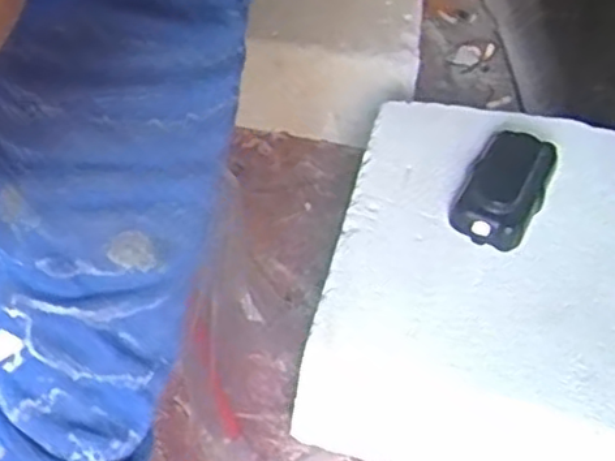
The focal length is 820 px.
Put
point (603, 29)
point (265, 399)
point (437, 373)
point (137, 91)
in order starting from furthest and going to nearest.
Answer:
point (603, 29) → point (265, 399) → point (437, 373) → point (137, 91)

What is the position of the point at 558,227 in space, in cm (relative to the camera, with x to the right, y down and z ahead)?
(17.3, -0.2, 57.8)

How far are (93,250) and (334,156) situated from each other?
502 millimetres

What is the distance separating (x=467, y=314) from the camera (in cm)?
51.2

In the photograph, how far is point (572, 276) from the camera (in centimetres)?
54.3

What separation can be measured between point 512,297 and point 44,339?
1.078 ft

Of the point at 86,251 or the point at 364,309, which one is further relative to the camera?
the point at 364,309

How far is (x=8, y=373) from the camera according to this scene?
0.942 ft

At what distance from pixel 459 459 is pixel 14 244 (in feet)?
1.097

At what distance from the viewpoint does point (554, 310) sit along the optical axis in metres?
0.521

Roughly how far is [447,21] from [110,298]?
0.743 metres

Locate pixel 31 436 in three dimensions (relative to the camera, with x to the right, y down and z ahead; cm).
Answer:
(-9.5, 7.1, 27.9)

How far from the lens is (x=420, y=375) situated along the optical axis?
1.610 feet

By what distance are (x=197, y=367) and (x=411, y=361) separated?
0.514 ft

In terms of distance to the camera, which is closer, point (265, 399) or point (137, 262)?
point (137, 262)

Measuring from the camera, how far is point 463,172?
593 millimetres

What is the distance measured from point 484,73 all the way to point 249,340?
43.7 centimetres

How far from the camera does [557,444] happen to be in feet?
1.587

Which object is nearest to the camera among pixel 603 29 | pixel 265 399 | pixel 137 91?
pixel 137 91

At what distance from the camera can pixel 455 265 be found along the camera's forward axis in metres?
0.543

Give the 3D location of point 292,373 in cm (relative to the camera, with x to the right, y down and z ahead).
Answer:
(-1.1, 10.1, 58.4)

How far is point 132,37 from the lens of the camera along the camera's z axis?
0.875 ft
